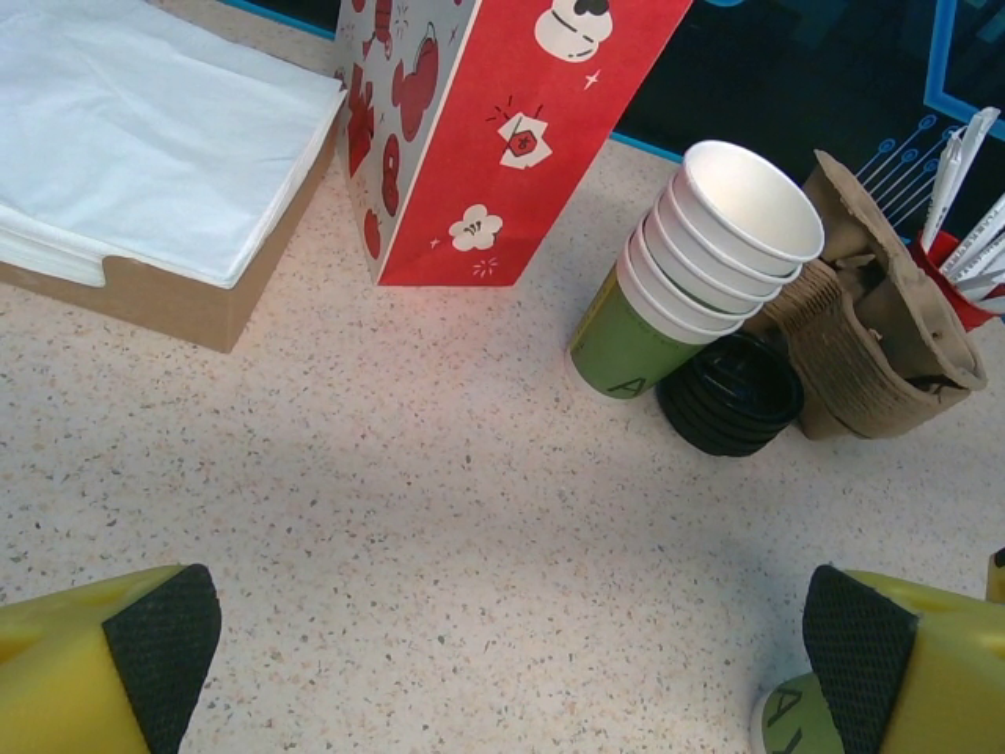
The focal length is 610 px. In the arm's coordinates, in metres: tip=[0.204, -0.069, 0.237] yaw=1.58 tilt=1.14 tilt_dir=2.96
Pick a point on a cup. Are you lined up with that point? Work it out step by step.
Cup: pixel (741, 203)
Spot straight below the gripper: (308, 739)
Error right in the image ≈ 0.172 m
Error up in the image ≈ 0.262 m
Image right, in the arm's axes = (cos(yaw), sin(yaw)) = (cos(1.58), sin(1.58)) = (-0.009, 1.000)
Image up, in the arm's axes = (-sin(yaw), cos(yaw)) = (-1.000, -0.009)
Move = error right * image right + error up * image up = 0.172 * (-0.009, 1.000) + 0.262 * (-1.000, -0.009) = (-0.264, 0.170) m
Goal = tip + move = (0.204, -0.069) + (-0.264, 0.170) = (-0.060, 0.101) m
Length of the move = sqrt((-0.264)^2 + 0.170^2) = 0.314 m
Lined up (within 0.02 m)? 0.314 >= 0.02, so no
